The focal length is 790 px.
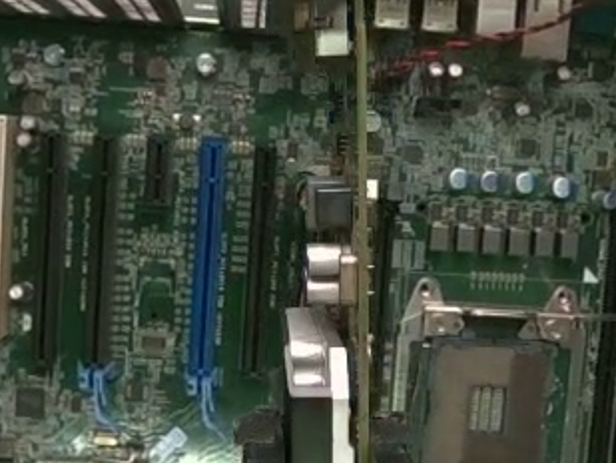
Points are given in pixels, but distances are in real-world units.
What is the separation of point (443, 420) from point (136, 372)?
0.123m

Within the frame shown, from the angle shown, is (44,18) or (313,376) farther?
(44,18)

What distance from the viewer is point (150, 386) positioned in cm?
30.9

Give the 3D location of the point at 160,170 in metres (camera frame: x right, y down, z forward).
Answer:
(-0.056, -0.023, 0.295)

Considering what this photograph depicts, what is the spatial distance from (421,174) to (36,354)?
0.164m

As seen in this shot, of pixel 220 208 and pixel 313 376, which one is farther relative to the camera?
pixel 220 208

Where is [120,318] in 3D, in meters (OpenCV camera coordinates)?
(-0.073, 0.034, 0.306)

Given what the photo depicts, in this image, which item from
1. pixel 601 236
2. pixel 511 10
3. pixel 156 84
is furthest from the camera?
pixel 601 236

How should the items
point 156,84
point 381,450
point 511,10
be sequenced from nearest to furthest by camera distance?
point 381,450
point 511,10
point 156,84

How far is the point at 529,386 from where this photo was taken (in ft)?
1.051

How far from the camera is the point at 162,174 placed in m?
0.294

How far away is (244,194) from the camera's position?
0.998ft

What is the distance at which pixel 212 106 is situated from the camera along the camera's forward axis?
30.1cm

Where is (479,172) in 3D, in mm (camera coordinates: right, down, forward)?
(67, -23, 311)

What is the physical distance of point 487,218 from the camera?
12.33 inches

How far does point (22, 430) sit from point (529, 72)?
243 mm

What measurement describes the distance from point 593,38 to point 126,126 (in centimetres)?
18.6

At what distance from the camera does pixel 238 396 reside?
31.2 cm

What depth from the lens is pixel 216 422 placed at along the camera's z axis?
31.2 cm

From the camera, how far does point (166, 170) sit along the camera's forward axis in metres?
0.295

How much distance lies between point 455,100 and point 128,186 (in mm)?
129

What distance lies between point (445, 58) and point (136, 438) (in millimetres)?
191
